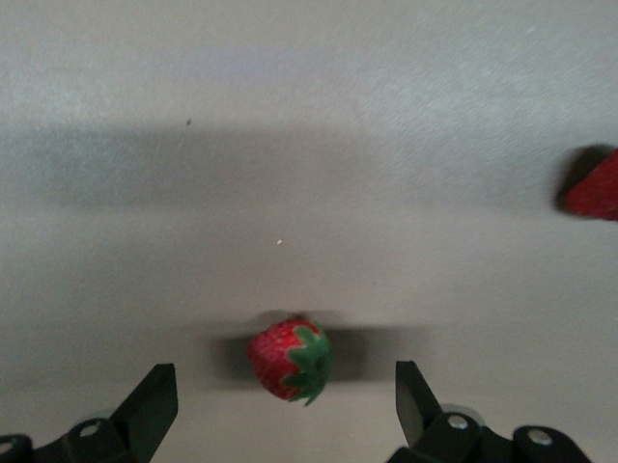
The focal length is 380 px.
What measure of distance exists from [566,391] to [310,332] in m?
0.124

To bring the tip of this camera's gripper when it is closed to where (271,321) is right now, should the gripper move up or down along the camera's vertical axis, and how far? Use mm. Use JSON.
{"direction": "up", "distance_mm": 22}

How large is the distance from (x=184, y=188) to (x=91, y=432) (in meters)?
0.085

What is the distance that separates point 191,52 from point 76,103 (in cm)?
4.7

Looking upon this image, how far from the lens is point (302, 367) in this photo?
0.145 meters

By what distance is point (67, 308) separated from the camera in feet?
0.517

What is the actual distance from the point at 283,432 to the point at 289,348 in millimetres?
57

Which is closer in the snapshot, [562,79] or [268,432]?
[562,79]

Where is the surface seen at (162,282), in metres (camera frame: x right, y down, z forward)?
(-0.062, 0.020, 0.155)

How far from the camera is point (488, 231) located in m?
0.152

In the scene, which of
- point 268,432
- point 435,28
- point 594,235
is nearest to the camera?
point 435,28

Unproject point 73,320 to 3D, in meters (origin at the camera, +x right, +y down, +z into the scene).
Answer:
(-0.102, 0.038, 0.159)

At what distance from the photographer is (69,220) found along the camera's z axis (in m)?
0.148

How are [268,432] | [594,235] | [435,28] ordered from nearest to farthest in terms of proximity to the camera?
1. [435,28]
2. [594,235]
3. [268,432]

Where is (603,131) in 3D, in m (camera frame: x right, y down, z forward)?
(0.112, -0.039, 0.142)

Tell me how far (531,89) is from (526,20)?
24mm

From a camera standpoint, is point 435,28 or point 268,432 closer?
point 435,28

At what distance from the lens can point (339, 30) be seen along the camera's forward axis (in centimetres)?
13.2

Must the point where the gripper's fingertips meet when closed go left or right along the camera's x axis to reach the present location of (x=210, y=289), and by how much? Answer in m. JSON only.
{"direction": "left", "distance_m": 0.031}

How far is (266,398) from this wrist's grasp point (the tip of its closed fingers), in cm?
2.0

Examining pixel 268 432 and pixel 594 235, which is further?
pixel 268 432

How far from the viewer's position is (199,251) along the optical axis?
0.152 meters

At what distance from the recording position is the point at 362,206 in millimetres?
149

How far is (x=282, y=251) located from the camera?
15.3 centimetres

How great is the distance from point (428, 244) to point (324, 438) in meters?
0.104

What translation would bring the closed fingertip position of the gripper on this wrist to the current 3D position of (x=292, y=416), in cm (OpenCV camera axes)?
(0.2, 2.5, 0.9)

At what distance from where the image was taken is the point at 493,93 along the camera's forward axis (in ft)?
0.454
